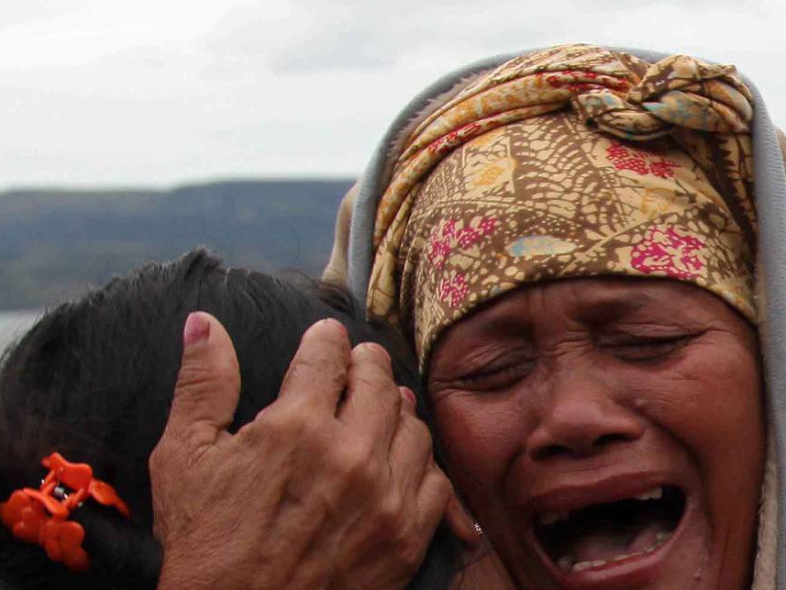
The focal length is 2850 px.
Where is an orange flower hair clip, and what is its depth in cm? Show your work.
Pixel: (58, 510)
Edge pixels: (19, 538), (101, 483)
Size in pixels = √((101 - 19)² + (538 - 483)²) = 99 px
True size ≈ 4.1 cm
Distance from the camera = focal length × true size / size in pixels = 2850 × 4.1 / 99 = 118.0 cm
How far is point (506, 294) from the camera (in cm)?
146.1
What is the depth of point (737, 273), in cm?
149.5
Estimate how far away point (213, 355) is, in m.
1.18
